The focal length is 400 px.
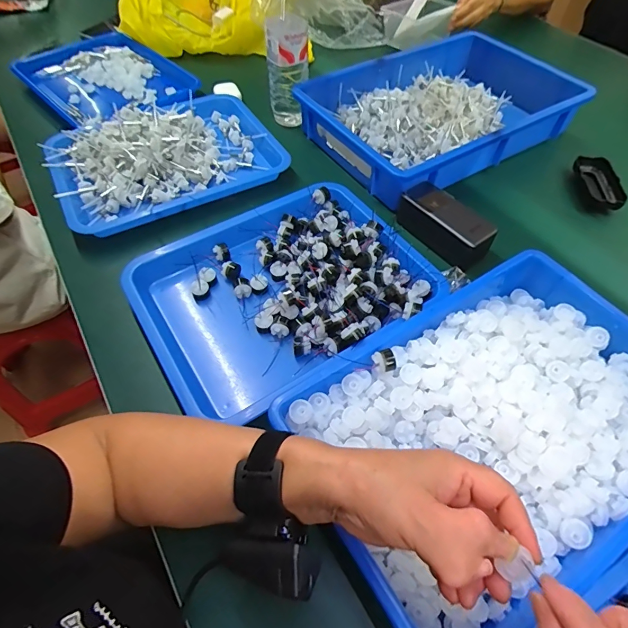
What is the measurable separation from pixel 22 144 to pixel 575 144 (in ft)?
3.285

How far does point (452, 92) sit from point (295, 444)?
69.7cm

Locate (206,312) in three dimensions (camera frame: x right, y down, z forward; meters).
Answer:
(-0.134, -0.002, 0.500)

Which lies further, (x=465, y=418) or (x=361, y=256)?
(x=361, y=256)

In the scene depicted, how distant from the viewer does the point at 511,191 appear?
2.089 feet

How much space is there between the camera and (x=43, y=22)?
0.975m

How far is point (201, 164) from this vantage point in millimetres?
647

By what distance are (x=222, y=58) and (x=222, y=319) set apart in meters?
0.734

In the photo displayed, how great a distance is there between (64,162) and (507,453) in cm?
70.2

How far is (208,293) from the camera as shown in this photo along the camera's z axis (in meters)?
0.508

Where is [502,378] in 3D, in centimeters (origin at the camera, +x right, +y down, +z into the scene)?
(18.1, 6.2, 38.5)

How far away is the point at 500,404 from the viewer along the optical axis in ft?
1.214

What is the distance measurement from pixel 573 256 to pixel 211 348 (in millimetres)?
522

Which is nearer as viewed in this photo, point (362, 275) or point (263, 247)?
point (362, 275)

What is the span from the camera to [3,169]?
58.84 inches

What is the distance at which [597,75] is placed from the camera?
0.908 m

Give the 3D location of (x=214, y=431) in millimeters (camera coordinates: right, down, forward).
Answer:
(-78, 92, 315)

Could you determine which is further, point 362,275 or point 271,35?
point 271,35

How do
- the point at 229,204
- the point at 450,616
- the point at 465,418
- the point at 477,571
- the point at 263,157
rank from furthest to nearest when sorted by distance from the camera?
the point at 263,157 → the point at 229,204 → the point at 465,418 → the point at 450,616 → the point at 477,571

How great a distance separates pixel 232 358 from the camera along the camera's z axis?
1.511 feet

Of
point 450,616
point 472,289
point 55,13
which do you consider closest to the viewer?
point 450,616

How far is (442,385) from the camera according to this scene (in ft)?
1.283

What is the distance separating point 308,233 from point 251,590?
0.397 metres
